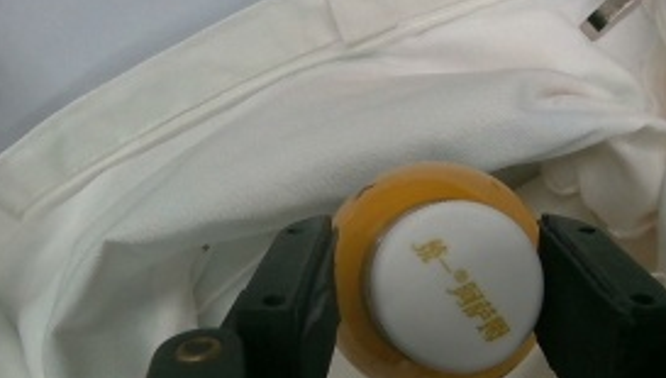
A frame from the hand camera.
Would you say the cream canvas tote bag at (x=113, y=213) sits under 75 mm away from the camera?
No.
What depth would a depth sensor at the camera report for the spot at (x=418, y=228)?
83 mm.
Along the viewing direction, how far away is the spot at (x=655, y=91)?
198 mm.
